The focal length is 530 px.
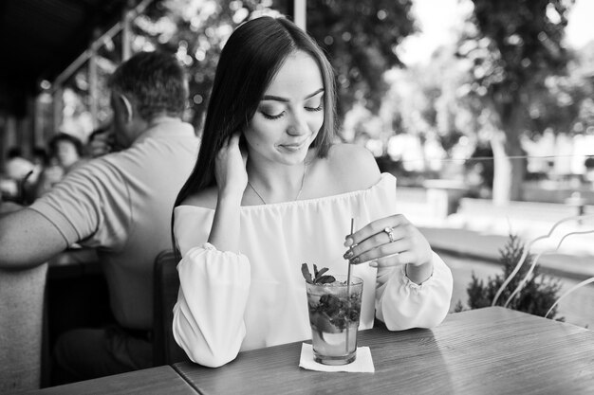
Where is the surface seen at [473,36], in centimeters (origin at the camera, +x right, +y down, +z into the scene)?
(126, -115, 377)

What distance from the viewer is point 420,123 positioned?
6715 mm

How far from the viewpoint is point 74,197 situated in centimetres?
156

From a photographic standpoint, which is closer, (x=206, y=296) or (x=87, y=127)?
(x=206, y=296)

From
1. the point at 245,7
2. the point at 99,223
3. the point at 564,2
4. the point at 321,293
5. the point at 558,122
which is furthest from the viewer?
the point at 245,7

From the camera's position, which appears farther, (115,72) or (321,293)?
(115,72)

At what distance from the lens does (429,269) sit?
110 cm

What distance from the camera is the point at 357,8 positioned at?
7.00 metres

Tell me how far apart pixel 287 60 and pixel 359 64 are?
6334mm

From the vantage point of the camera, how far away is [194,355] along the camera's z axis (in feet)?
3.08

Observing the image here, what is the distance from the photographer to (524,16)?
3354mm

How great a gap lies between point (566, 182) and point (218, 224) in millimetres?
1093

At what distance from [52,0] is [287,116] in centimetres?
760

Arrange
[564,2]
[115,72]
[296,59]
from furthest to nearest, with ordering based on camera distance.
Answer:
[564,2] → [115,72] → [296,59]

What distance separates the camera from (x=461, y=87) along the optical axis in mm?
4281

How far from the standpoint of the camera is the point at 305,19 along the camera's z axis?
2740 mm

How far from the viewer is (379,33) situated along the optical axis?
7.00 metres

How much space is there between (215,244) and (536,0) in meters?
2.75

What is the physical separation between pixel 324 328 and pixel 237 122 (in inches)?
22.2

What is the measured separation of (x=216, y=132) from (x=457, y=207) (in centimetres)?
214

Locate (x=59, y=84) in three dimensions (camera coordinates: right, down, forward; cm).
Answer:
(-609, -289, 1360)

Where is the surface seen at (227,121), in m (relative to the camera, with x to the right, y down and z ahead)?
(-0.17, -0.18, 1.28)

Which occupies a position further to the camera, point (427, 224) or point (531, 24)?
point (531, 24)
